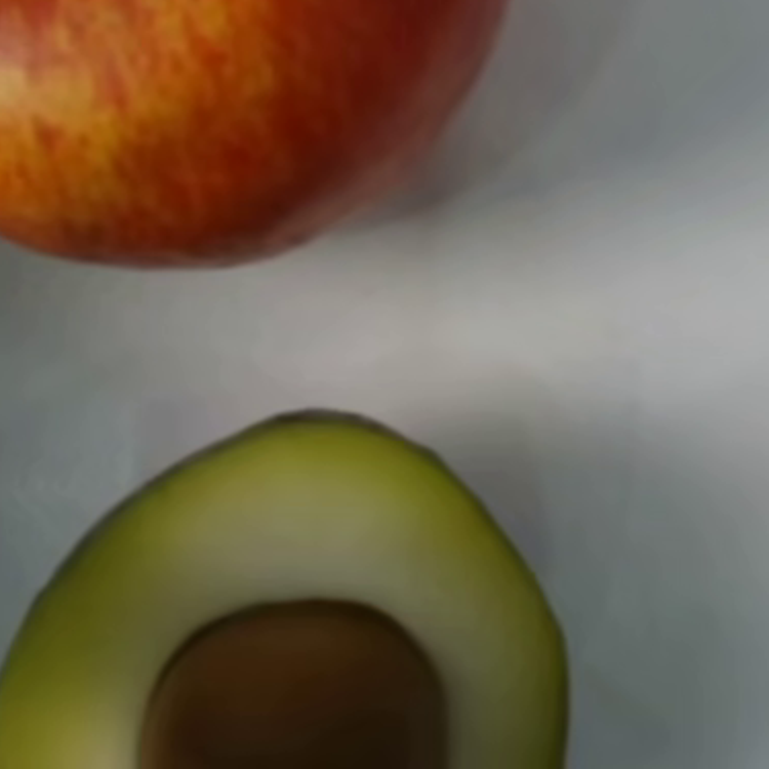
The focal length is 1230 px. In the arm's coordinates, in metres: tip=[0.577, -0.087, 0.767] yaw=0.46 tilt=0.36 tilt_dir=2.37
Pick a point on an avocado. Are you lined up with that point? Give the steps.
Avocado: pixel (284, 608)
Going straight down, the gripper lands at: (325, 572)
Gap right in the image ≈ -0.004 m
Gap up in the image ≈ -0.004 m
Image right, in the arm's axes = (cos(yaw), sin(yaw)) = (cos(0.46), sin(0.46)) = (0.896, 0.444)
Image up, in the arm's axes = (-sin(yaw), cos(yaw)) = (-0.444, 0.896)
Move = gap right × image right + gap up × image up = -0.004 × (0.896, 0.444) + (-0.004) × (-0.444, 0.896) = (-0.002, -0.005) m
New position = tip + move = (0.577, -0.087) + (-0.002, -0.005) = (0.575, -0.092) m
Length of the move = √((-0.002)² + (-0.005)²) = 0.005 m
Lined up (within 0.02 m)? 0.005 < 0.02, so yes
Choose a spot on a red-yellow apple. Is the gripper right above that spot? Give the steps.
Red-yellow apple: pixel (119, 13)
Going straight down, the gripper lands at: (325, 572)
Gap right in the image ≈ -0.015 m
Gap up in the image ≈ 0.054 m
Image right, in the arm's axes = (cos(yaw), sin(yaw)) = (cos(0.46), sin(0.46)) = (0.896, 0.444)
Image up, in the arm's axes = (-sin(yaw), cos(yaw)) = (-0.444, 0.896)
Move = gap right × image right + gap up × image up = -0.015 × (0.896, 0.444) + 0.054 × (-0.444, 0.896) = (-0.037, 0.042) m
New position = tip + move = (0.577, -0.087) + (-0.037, 0.042) = (0.540, -0.045) m
Length of the move = √((-0.037)² + 0.042²) = 0.056 m
Lined up (within 0.02 m)? 0.056 ≥ 0.02, so no
